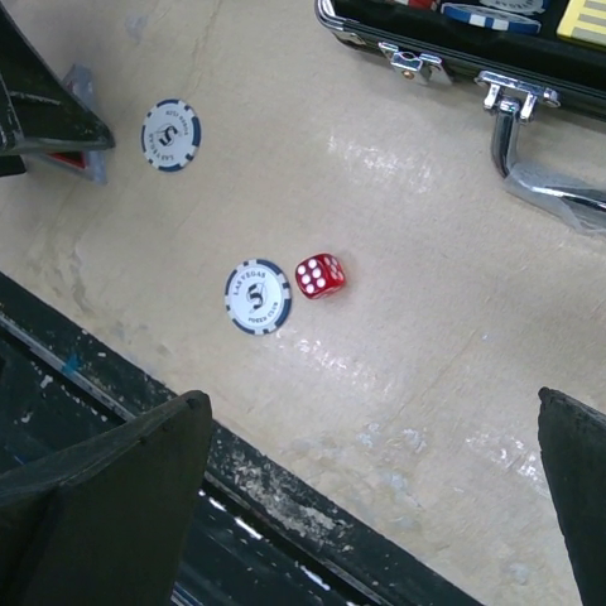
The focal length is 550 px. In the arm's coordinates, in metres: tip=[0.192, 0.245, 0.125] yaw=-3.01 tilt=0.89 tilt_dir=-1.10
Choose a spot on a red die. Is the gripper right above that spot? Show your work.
Red die: pixel (318, 274)
Where the gripper would land: (469, 368)
Gap right in the picture ≈ -0.068 m
Gap up in the picture ≈ 0.043 m
Picture right, in the arm's axes = (cos(yaw), sin(yaw)) = (cos(-3.01), sin(-3.01)) = (-0.991, -0.131)
Picture up, in the arm's axes = (-sin(yaw), cos(yaw)) = (0.131, -0.991)
Move = gap right × picture right + gap up × picture up = -0.068 × (-0.991, -0.131) + 0.043 × (0.131, -0.991) = (0.073, -0.034) m
New position = tip + move = (0.192, 0.245) + (0.073, -0.034) = (0.265, 0.211) m
Length of the move = √(0.073² + (-0.034)²) = 0.081 m
Lined up (within 0.02 m)? 0.081 ≥ 0.02, so no
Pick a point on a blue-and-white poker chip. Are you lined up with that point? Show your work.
Blue-and-white poker chip: pixel (173, 125)
Where the gripper would land: (469, 368)
Gap right in the picture ≈ -0.163 m
Gap up in the picture ≈ 0.131 m
Picture right, in the arm's axes = (cos(yaw), sin(yaw)) = (cos(-3.01), sin(-3.01)) = (-0.991, -0.131)
Picture up, in the arm's axes = (-sin(yaw), cos(yaw)) = (0.131, -0.991)
Move = gap right × picture right + gap up × picture up = -0.163 × (-0.991, -0.131) + 0.131 × (0.131, -0.991) = (0.179, -0.108) m
New position = tip + move = (0.192, 0.245) + (0.179, -0.108) = (0.371, 0.137) m
Length of the move = √(0.179² + (-0.108)²) = 0.209 m
Lined up (within 0.02 m)? 0.209 ≥ 0.02, so no
